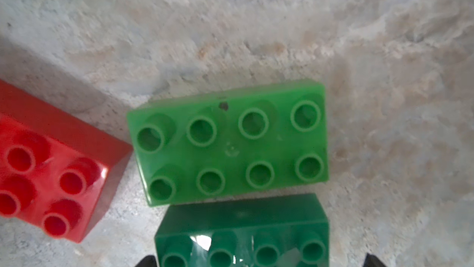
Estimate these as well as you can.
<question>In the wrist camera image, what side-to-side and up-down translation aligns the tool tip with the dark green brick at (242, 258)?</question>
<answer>left 0.006 metres / up 0.003 metres</answer>
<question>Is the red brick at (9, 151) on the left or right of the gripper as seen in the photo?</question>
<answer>left</answer>
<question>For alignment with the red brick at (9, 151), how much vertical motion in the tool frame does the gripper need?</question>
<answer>up 0.043 metres</answer>
